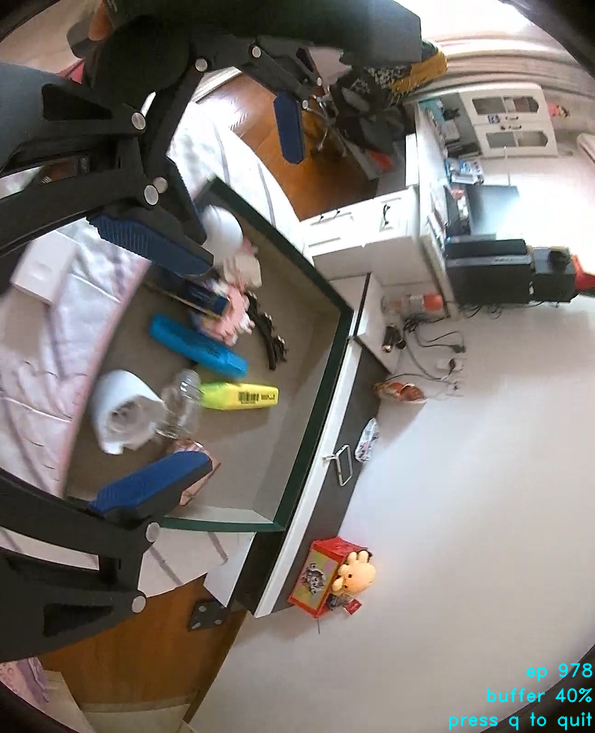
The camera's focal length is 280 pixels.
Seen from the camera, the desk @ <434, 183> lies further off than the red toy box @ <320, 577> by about 0.14m.
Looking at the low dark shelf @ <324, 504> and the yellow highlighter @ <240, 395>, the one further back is the low dark shelf.
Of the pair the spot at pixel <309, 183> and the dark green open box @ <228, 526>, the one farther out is the spot at pixel <309, 183>.
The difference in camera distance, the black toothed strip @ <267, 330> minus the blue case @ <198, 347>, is 0.06m.
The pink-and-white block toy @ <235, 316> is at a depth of 0.25m.
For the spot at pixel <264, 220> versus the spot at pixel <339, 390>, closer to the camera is the spot at pixel <264, 220>.
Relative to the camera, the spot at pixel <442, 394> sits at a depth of 1.05m.
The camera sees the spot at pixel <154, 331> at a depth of 0.21m.
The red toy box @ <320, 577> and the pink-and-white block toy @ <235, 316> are 1.06m apart.
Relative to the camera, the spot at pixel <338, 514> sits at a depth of 1.05m.
